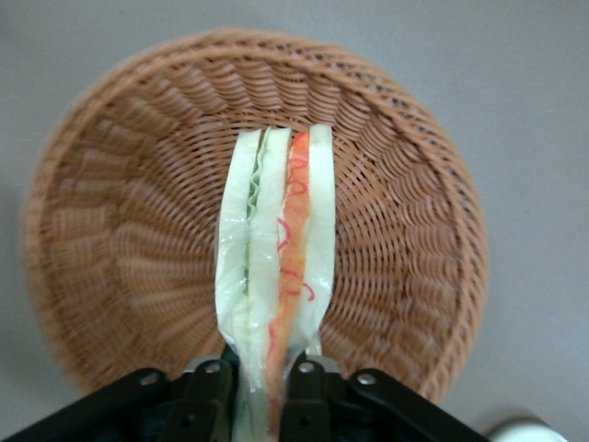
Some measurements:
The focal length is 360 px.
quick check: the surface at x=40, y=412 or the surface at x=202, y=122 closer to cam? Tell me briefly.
The surface at x=202, y=122, I think.
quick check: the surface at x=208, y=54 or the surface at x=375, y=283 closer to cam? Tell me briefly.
The surface at x=208, y=54, I think.
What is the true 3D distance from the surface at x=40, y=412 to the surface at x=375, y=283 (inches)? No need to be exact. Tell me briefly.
~12 in
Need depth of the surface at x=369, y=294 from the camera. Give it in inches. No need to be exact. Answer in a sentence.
It's roughly 10 in from the lens.
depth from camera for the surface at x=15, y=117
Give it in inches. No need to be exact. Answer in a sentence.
That's 10 in.
